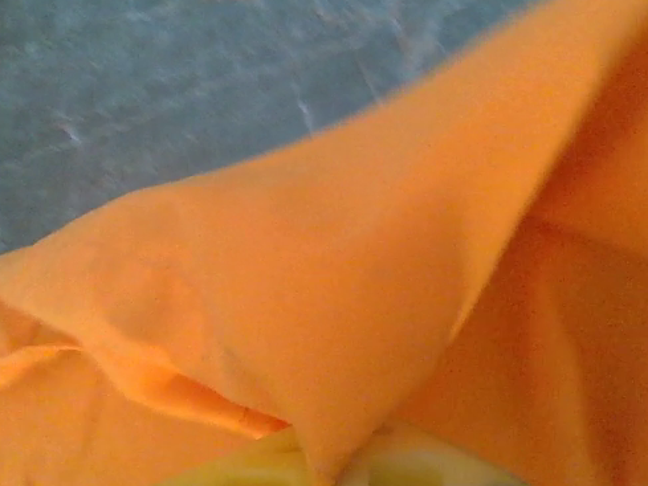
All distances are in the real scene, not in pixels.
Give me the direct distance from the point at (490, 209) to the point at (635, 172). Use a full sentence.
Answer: From the point at (490, 209) to the point at (635, 172) it is 3 cm.
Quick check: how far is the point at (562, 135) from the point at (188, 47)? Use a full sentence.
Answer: A straight line from the point at (562, 135) to the point at (188, 47) would be 14 cm long.
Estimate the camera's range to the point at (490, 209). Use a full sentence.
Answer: The camera is separated from the point at (490, 209) by 13 cm.
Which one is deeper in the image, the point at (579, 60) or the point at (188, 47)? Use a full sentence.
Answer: Of the point at (188, 47) and the point at (579, 60), the more remote from the camera is the point at (188, 47).
